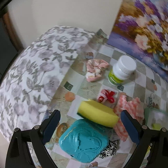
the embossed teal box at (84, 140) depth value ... 112 millimeters
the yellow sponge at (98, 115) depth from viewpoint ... 121 millimeters
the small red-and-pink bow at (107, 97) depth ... 217 millimeters
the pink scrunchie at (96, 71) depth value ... 240 millimeters
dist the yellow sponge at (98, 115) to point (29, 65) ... 323 millimeters
